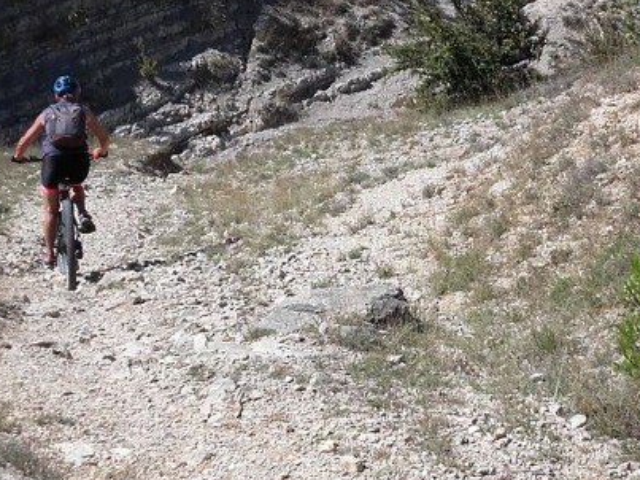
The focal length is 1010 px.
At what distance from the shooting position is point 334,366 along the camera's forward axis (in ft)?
20.0

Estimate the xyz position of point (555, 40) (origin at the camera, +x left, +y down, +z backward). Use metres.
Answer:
(-3.91, -3.32, -16.41)

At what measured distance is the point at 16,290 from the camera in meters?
8.51

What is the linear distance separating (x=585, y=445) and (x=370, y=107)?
11749 mm

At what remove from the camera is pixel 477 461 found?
16.3 ft

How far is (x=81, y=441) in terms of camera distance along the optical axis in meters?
5.50

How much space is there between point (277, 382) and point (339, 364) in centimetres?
42

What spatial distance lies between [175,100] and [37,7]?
98.1 inches

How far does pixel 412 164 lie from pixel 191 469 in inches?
244

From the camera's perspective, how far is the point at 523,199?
26.4 feet

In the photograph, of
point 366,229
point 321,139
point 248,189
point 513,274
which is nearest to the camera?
point 513,274

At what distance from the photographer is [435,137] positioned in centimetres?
1191

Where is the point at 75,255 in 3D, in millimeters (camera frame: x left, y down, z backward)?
(1903, 115, -8243)

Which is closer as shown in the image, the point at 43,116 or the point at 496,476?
the point at 496,476

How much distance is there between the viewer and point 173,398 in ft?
19.6

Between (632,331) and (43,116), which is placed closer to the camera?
(632,331)

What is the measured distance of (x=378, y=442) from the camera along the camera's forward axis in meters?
5.17

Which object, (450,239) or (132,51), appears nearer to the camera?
(450,239)

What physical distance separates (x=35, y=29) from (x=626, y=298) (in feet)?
42.0

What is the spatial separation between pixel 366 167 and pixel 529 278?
4.65 meters

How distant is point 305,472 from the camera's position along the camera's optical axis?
4962 mm

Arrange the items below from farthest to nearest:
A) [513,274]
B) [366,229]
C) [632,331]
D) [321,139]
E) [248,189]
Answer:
[321,139] → [248,189] → [366,229] → [513,274] → [632,331]

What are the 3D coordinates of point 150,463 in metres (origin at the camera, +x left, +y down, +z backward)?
(0.84, 1.12, -5.26)
